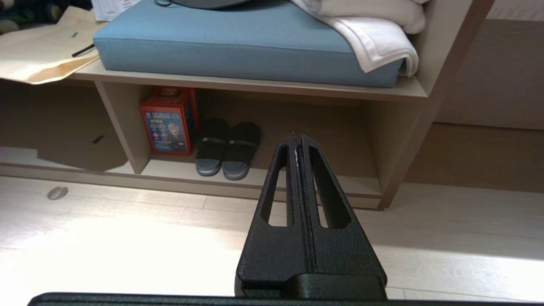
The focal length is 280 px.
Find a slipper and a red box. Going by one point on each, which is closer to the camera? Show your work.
Slipper: pixel (244, 139), depth ≈ 98.8 cm
Red box: pixel (167, 109), depth ≈ 85.2 cm
Depths: 85.2 < 98.8
Closer: red box
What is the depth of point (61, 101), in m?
1.169
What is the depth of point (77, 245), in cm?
79.5
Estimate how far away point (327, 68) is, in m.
0.635
